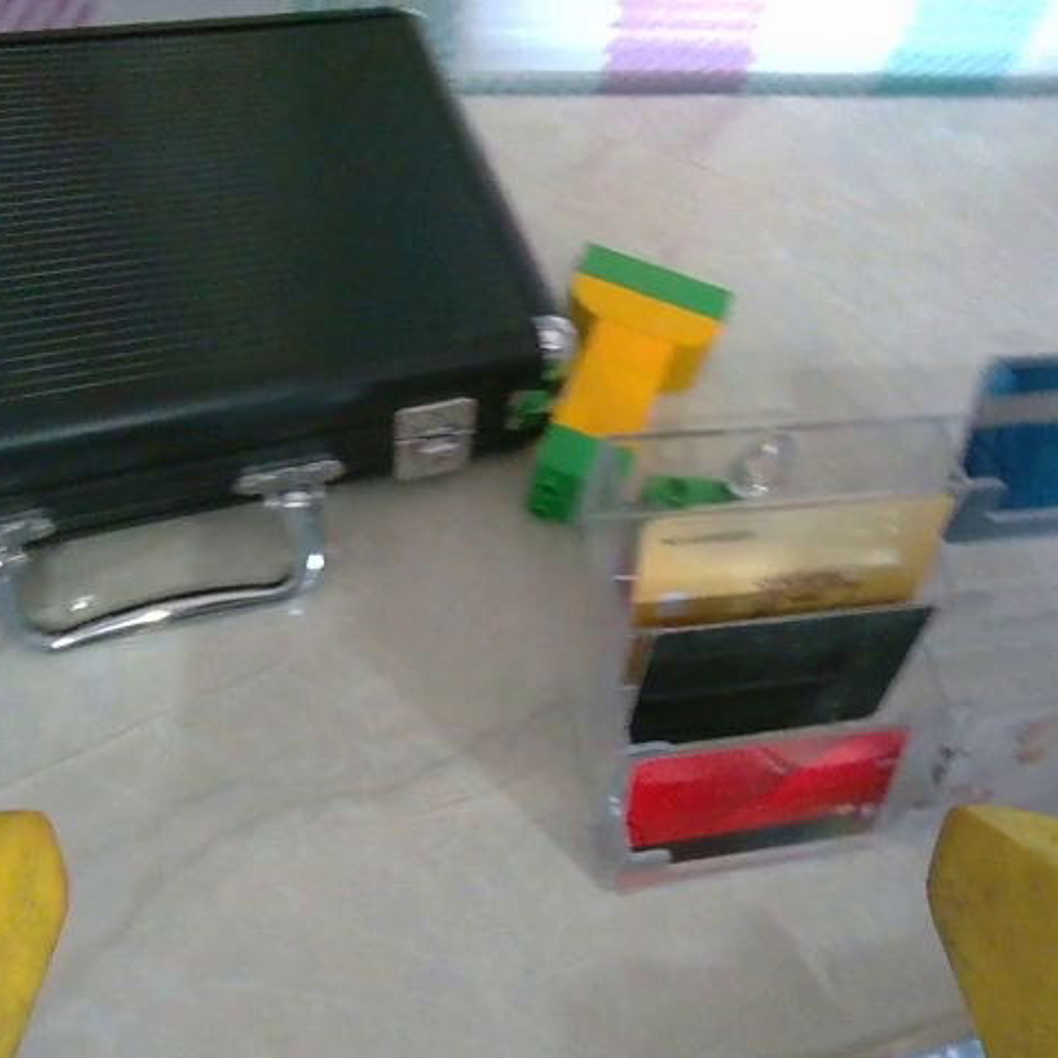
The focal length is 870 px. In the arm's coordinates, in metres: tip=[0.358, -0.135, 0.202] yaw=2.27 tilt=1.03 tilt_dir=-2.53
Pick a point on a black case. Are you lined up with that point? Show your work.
Black case: at (115, 270)
Going straight down, the gripper lands at: (406, 997)
Error right in the image: about -0.106 m
Error up in the image: about 0.203 m
Image right, in the arm's axes = (cos(yaw), sin(yaw)) = (cos(2.27), sin(2.27)) = (-0.644, 0.765)
Image up, in the arm's axes = (-sin(yaw), cos(yaw)) = (-0.765, -0.644)
Move = error right * image right + error up * image up = -0.106 * (-0.644, 0.765) + 0.203 * (-0.765, -0.644) = (-0.087, -0.212) m
Target = tip + move = (0.358, -0.135) + (-0.087, -0.212) = (0.271, -0.347) m
Length of the move = sqrt((-0.087)^2 + (-0.212)^2) = 0.229 m
Lined up (within 0.02 m)? 0.229 >= 0.02, so no
